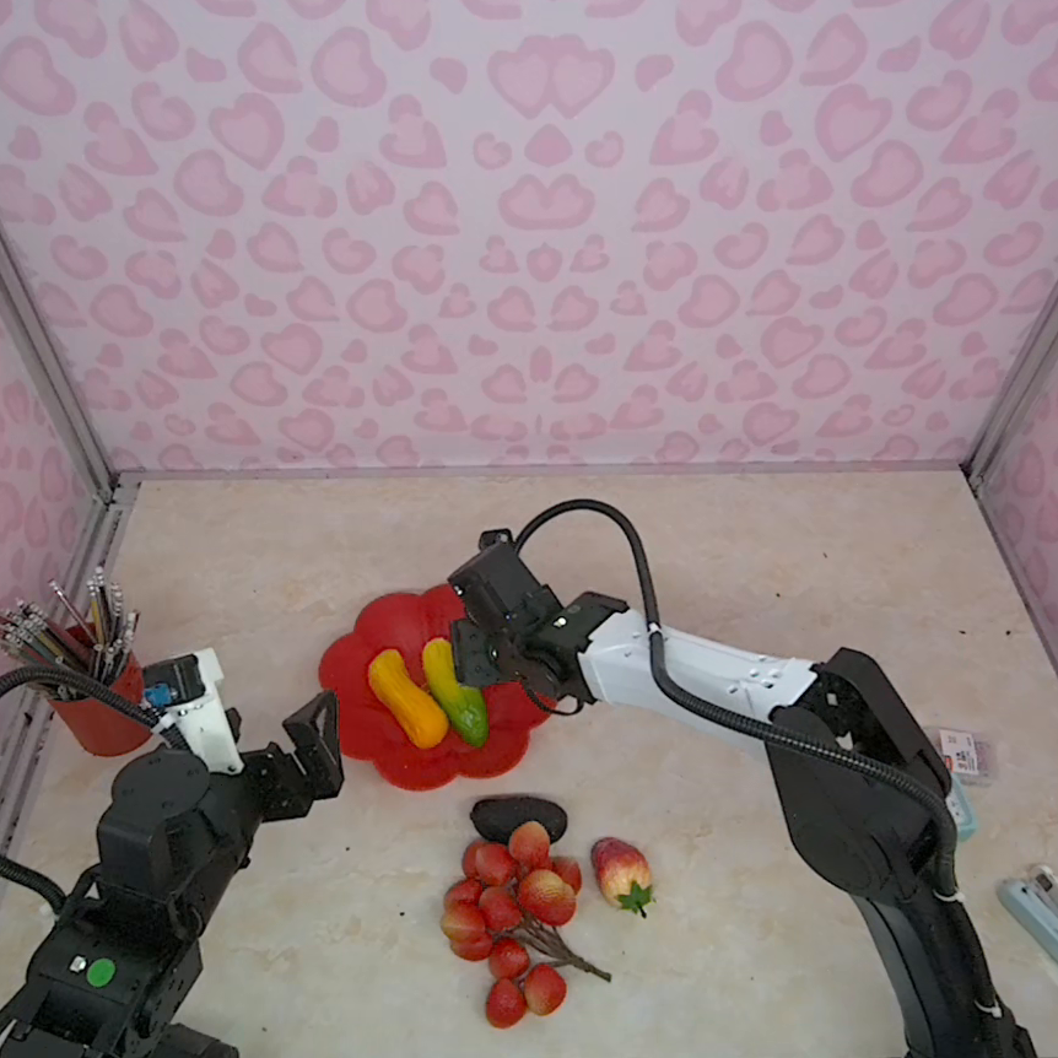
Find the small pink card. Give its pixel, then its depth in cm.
(960, 755), 94.0 cm
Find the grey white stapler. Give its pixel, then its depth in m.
(1040, 899), 0.848 m
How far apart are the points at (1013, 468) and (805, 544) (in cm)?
31.2
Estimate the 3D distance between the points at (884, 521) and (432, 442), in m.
0.602
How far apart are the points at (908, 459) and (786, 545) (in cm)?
26.3
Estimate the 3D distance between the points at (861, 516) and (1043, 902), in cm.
51.1
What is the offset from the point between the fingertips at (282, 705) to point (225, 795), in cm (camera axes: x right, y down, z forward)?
-1.3, 4.4, -11.7
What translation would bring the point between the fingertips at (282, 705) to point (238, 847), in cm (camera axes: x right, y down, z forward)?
0.0, 7.6, -12.9
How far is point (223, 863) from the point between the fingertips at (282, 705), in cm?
16.8
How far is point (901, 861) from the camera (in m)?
0.557
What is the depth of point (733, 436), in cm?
123.9
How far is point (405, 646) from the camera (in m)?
1.043
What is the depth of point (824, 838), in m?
0.568
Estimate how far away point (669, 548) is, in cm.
115.8
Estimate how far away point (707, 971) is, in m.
0.832
